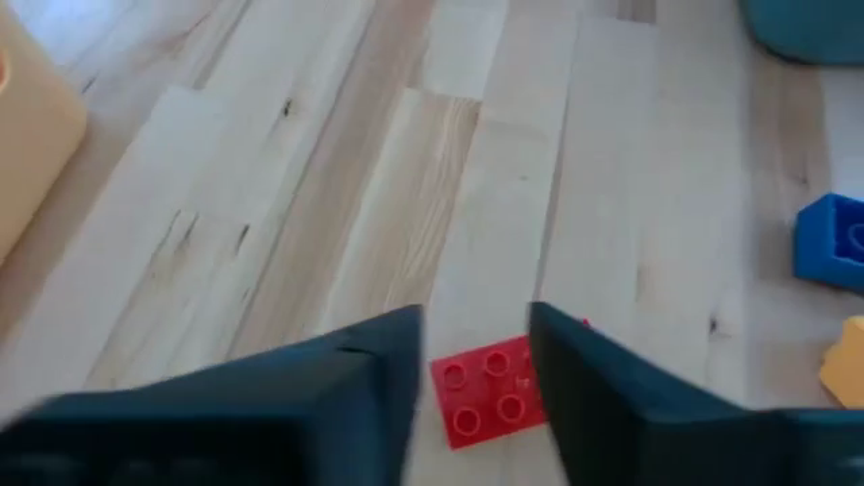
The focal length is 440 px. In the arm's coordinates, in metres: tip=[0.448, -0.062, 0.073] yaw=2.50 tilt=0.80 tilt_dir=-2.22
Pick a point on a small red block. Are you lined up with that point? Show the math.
Small red block: pixel (489, 392)
Going straight down, the gripper lands at: (464, 366)
Error right in the picture ≈ 0.008 m
Error up in the picture ≈ -0.009 m
Picture right, in the arm's axes = (cos(yaw), sin(yaw)) = (cos(2.50), sin(2.50)) = (-0.801, 0.598)
Picture up, in the arm's axes = (-sin(yaw), cos(yaw)) = (-0.598, -0.801)
Move = error right × picture right + error up × picture up = 0.008 × (-0.801, 0.598) + (-0.009) × (-0.598, -0.801) = (-0.001, 0.012) m
Goal = tip + move = (0.448, -0.062) + (-0.001, 0.012) = (0.447, -0.050) m
Length of the move = √((-0.001)² + 0.012²) = 0.012 m
Lined up (within 0.02 m)? 0.012 < 0.02, so yes
